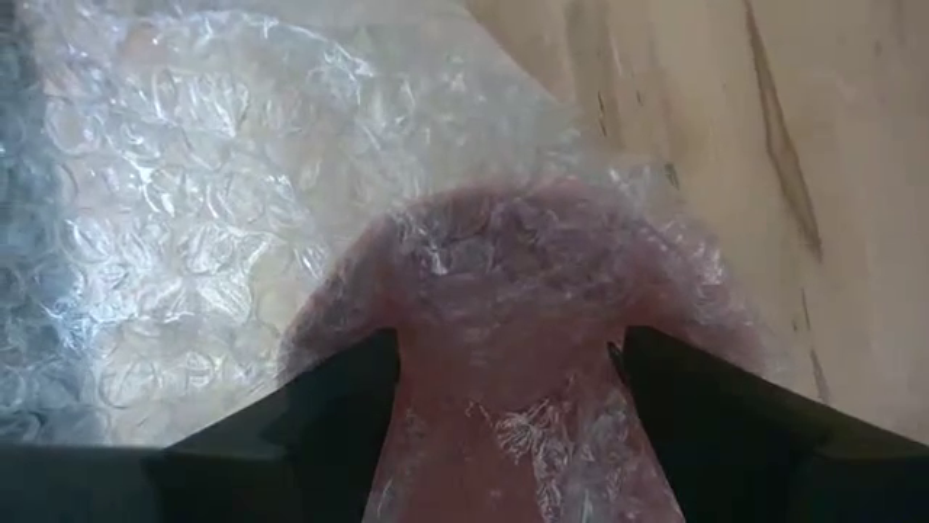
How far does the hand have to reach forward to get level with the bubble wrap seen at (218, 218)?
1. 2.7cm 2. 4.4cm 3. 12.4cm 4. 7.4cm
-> 4
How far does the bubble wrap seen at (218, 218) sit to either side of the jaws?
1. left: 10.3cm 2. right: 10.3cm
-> 1
